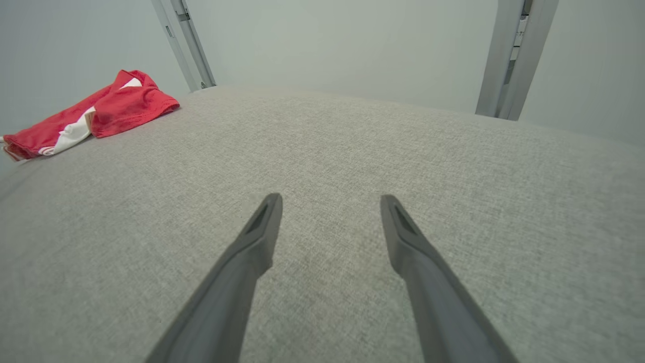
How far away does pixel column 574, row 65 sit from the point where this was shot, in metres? About 0.370 metres.
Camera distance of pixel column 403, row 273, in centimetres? 8.3 centimetres or so.
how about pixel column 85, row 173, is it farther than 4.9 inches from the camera Yes.
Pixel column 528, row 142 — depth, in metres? Looks like 0.181 metres.
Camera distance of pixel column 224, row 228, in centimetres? It's about 14.9 centimetres away.
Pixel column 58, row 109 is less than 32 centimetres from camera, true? No.
